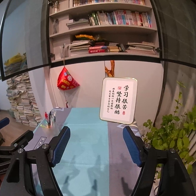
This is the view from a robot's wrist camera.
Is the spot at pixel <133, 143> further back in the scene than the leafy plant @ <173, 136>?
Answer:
No
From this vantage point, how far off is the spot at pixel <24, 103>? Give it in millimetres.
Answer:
1056
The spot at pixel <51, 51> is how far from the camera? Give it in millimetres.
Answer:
748
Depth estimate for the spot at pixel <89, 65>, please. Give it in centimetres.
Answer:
73.9
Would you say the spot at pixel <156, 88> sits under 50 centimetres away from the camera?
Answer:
No
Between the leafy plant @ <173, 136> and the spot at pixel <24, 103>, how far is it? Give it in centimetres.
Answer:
172.2
